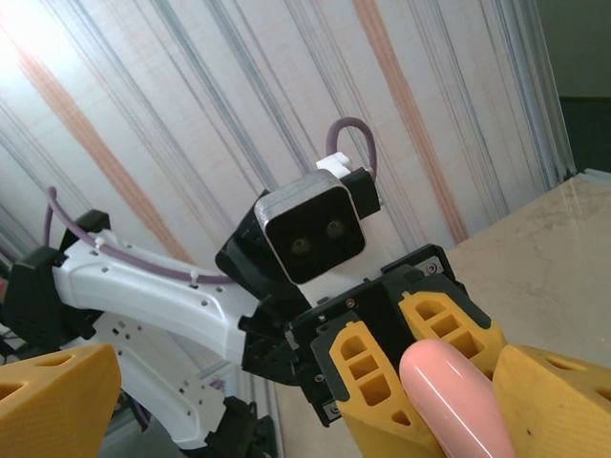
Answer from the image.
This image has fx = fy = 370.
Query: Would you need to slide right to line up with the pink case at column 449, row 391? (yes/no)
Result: Yes
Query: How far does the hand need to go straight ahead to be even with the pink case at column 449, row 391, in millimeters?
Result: 8 mm.
